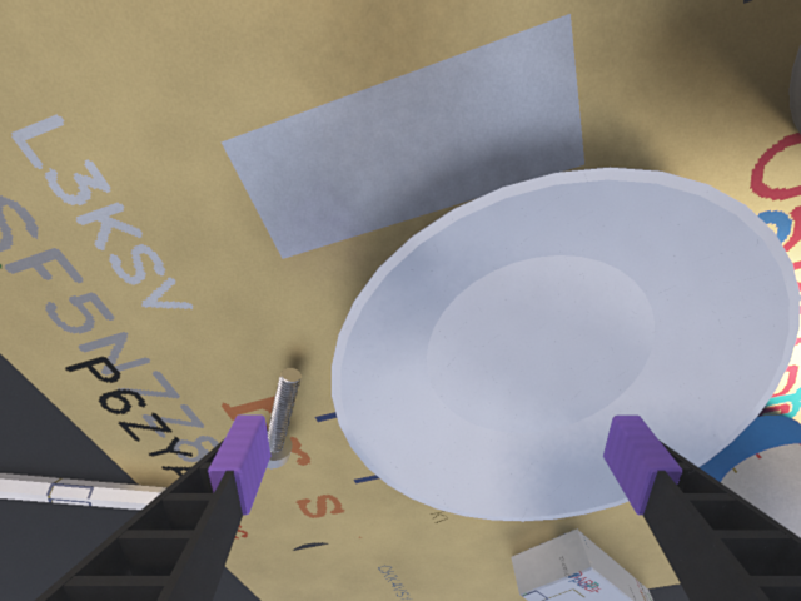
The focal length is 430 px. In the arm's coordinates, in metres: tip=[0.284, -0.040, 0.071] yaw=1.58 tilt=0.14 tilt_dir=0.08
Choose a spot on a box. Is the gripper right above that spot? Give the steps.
Box: at (573, 572)
Where the gripper would land: (426, 332)
Gap right in the picture ≈ 0.078 m
Gap up in the picture ≈ -0.139 m
Picture right, in the arm's axes = (cos(yaw), sin(yaw)) = (cos(1.58), sin(1.58)) = (-0.009, 1.000)
Picture up, in the arm's axes = (-sin(yaw), cos(yaw)) = (-1.000, -0.009)
Move = gap right × picture right + gap up × picture up = 0.078 × (-0.009, 1.000) + (-0.139) × (-1.000, -0.009) = (0.138, 0.079) m
Target = tip + move = (0.284, -0.040) + (0.138, 0.079) = (0.422, 0.039) m
Distance to move = √(0.138² + 0.079²) = 0.159 m
Lined up (within 0.02 m)? 0.159 ≥ 0.02, so no
